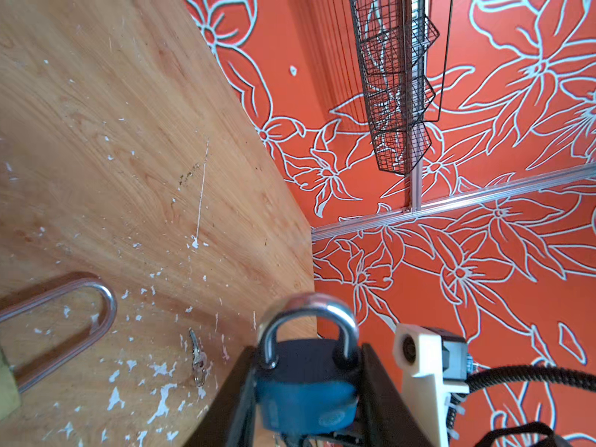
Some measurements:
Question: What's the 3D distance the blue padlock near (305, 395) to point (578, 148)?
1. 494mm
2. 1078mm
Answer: 2

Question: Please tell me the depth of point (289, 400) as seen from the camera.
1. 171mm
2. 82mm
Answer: 2

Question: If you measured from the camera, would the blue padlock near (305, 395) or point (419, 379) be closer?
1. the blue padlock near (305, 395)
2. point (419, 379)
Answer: 1

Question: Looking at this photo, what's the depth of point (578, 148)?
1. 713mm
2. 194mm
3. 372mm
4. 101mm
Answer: 1

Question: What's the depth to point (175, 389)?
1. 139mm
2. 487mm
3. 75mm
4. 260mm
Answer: 4

